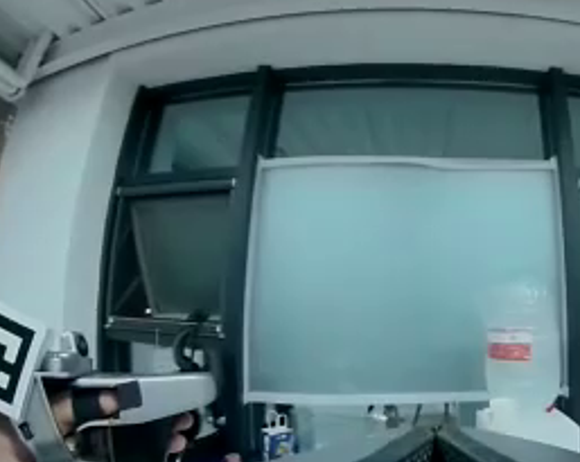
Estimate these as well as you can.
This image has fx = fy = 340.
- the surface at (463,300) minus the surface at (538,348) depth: 0.6 m
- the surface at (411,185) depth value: 1.6 m
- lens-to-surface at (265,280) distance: 1.8 m
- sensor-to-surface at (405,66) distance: 1.8 m
